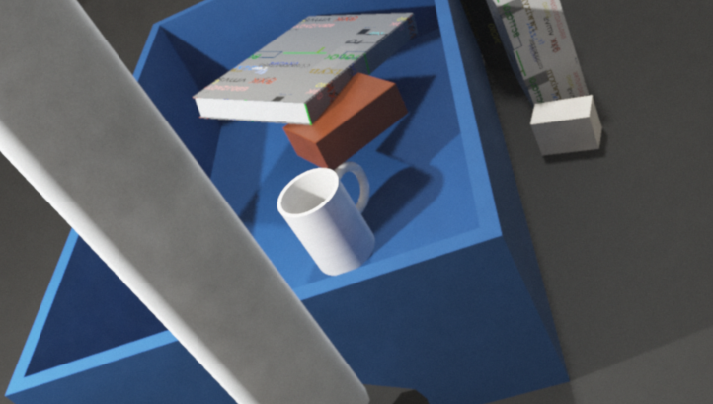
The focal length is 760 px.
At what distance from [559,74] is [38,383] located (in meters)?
0.567

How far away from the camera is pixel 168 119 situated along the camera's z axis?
956 mm

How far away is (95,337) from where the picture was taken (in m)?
0.686

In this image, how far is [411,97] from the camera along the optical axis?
3.088 ft

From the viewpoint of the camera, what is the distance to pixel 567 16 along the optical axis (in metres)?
0.924

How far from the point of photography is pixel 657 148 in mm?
708

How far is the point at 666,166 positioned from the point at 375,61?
0.334 metres

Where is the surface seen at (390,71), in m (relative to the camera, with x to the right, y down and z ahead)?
(0.045, -0.174, 1.006)

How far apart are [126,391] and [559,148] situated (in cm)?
46.2

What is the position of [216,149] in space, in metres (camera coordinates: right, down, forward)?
(-0.197, -0.074, 1.061)

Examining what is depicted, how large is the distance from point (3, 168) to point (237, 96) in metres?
0.744

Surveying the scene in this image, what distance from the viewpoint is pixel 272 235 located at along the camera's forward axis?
0.865 metres

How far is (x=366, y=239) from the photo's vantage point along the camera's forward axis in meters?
0.765

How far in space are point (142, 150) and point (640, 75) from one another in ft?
2.126

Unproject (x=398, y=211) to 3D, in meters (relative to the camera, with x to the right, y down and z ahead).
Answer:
(0.044, 0.010, 0.799)

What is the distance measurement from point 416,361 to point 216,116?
16.17 inches

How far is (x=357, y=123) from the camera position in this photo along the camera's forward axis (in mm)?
760

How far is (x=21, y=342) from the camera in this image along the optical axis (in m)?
0.939
